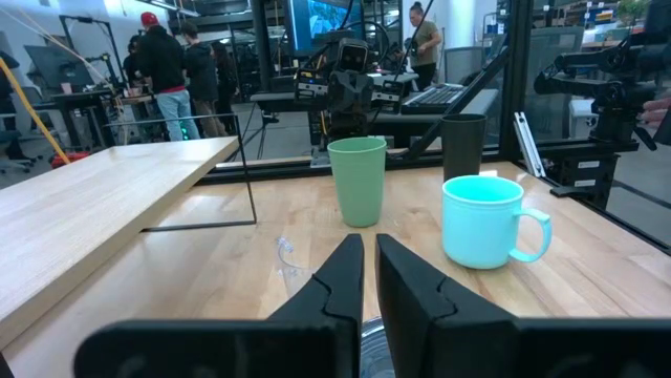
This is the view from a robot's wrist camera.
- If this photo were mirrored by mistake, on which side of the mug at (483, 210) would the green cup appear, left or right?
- Right
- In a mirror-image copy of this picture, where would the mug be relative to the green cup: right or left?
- Left
